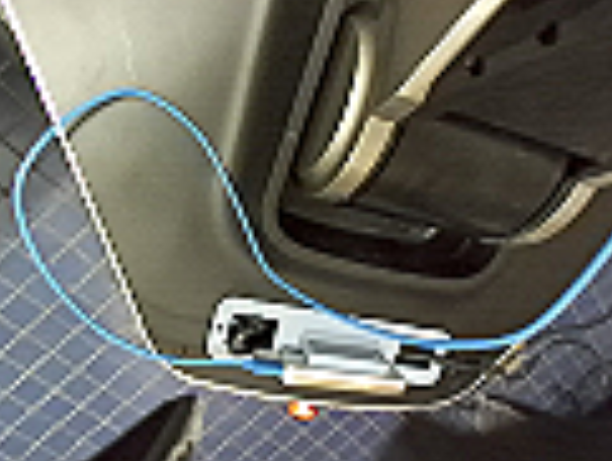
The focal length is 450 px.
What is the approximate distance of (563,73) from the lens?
0.206 m

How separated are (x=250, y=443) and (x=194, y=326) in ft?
1.914

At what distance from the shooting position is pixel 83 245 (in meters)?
0.622

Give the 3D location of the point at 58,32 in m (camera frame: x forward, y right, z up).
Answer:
(0.266, -0.153, 0.122)

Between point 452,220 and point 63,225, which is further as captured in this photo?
point 63,225

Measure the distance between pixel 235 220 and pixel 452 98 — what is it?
17.3cm

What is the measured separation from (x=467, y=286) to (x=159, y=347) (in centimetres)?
25.6

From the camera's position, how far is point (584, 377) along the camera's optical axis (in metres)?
1.054

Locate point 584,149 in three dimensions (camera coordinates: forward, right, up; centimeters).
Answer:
(26.4, 15.2, 4.4)

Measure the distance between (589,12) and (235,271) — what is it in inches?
10.13

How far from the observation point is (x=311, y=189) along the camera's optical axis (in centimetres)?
29.3

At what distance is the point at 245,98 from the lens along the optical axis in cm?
31.4

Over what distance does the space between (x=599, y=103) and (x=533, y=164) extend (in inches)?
2.55

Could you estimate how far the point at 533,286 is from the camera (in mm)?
440

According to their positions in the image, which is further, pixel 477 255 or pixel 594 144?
pixel 477 255

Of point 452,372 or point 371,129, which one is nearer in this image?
point 371,129

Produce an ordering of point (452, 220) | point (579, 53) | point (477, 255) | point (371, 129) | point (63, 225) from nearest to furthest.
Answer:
point (579, 53), point (371, 129), point (452, 220), point (477, 255), point (63, 225)

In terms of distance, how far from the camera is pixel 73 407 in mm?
697

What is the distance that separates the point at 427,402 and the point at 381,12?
0.334 metres

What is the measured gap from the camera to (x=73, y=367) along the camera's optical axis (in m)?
0.674

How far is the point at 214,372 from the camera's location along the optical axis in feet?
1.155

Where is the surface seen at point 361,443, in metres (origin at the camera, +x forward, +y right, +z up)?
(0.914, 0.110, -0.429)

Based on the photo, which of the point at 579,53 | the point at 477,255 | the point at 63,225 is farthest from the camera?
the point at 63,225
